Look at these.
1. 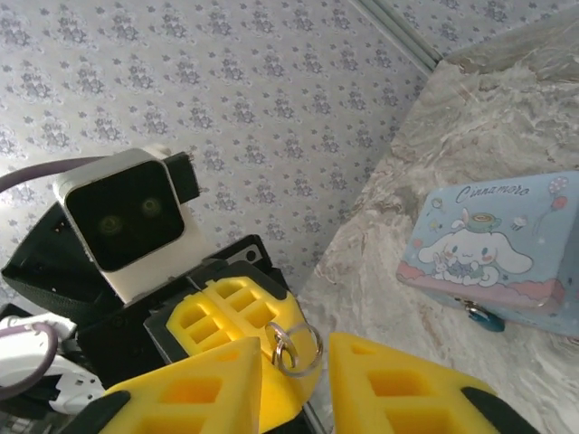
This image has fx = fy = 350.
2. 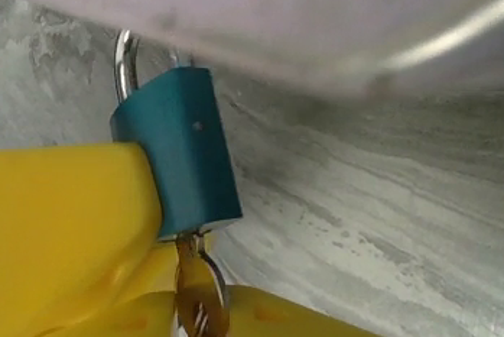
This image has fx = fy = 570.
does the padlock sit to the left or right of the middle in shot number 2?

left

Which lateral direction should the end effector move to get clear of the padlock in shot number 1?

left

